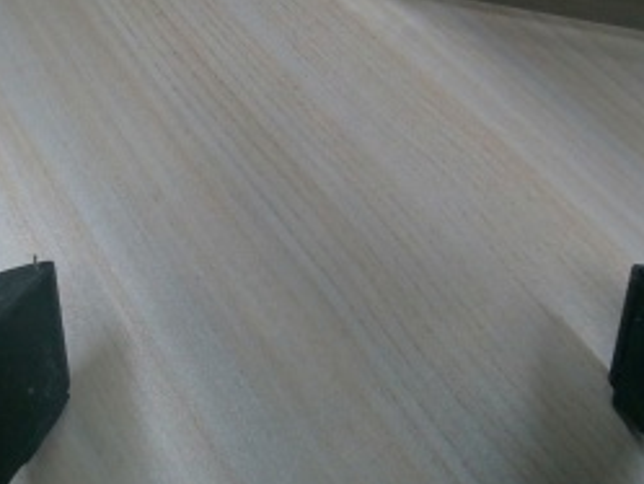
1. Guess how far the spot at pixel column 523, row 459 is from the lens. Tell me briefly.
The distance between the lens and the spot at pixel column 523, row 459 is 9.3 centimetres.
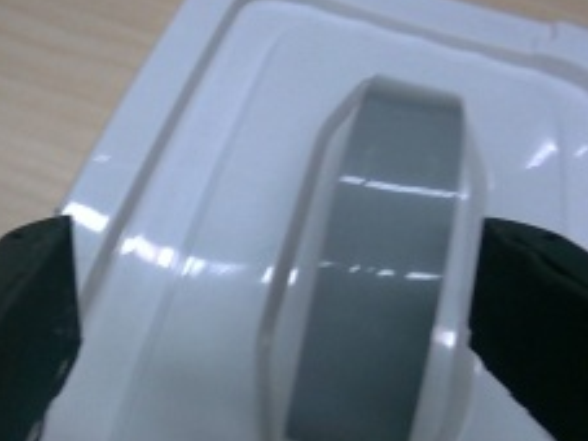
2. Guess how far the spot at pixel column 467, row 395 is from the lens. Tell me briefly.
The distance between the lens and the spot at pixel column 467, row 395 is 15.2 centimetres.
